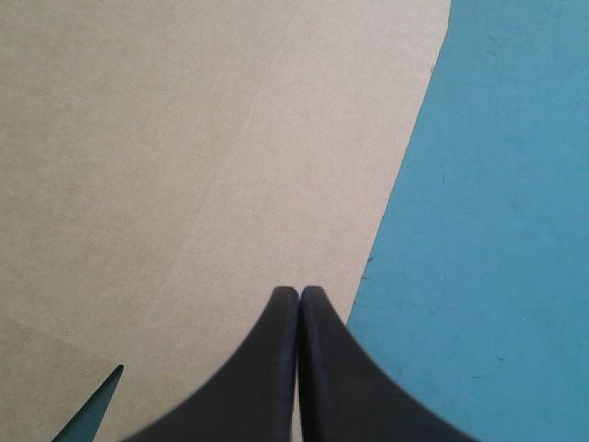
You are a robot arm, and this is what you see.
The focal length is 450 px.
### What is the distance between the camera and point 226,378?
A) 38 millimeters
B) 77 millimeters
B

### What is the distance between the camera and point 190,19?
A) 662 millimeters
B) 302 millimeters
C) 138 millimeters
B

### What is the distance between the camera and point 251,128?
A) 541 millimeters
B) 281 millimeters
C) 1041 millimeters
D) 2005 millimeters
B

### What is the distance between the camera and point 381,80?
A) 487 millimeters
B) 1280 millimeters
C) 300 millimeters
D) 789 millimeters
C

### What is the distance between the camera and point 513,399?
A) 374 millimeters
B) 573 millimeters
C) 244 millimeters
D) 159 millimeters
C

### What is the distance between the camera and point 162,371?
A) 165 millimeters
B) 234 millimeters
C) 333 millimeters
B

